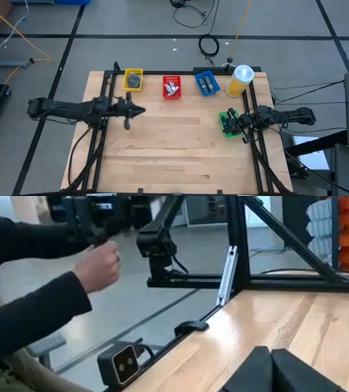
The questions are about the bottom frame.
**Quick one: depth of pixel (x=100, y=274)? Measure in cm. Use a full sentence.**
The range from the camera to pixel (x=100, y=274) is 60.0cm.

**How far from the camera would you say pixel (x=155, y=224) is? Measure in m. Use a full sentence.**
Pixel (x=155, y=224) sits 0.841m from the camera.

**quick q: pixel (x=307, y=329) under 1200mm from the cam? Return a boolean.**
True

